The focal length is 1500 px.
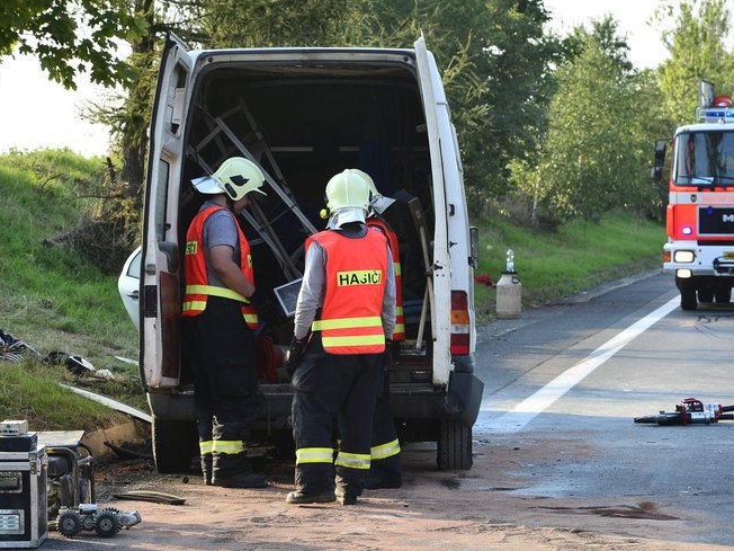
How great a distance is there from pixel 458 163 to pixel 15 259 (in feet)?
35.4

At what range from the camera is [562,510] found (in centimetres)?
769

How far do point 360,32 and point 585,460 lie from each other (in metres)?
12.3

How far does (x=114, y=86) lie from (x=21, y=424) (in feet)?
16.8

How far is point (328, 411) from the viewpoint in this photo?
8.16m

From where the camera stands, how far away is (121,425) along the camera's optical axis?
410 inches

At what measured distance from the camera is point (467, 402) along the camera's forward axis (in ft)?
28.4

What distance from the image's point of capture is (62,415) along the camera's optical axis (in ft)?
32.7

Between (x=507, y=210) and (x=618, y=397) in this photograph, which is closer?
(x=618, y=397)

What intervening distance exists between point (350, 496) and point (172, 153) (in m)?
2.30

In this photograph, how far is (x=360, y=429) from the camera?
26.9 ft

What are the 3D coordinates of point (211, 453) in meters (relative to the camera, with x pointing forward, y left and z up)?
(8.65, 0.90, -1.03)

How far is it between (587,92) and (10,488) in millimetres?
37216

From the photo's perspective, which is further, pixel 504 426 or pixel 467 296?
pixel 504 426

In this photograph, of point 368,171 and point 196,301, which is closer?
point 196,301

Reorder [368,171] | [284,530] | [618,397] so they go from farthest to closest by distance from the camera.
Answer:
[618,397], [368,171], [284,530]

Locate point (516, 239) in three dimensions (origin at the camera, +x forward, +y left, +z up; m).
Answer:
(42.06, -4.20, 1.01)

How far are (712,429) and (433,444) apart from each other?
84.7 inches

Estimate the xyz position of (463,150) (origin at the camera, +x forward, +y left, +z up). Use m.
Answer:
(24.75, -1.59, 2.07)

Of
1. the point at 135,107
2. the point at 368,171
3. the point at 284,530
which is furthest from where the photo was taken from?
the point at 135,107

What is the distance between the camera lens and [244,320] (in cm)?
866

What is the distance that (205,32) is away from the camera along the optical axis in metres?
18.1

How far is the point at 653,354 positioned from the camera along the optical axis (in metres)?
16.9
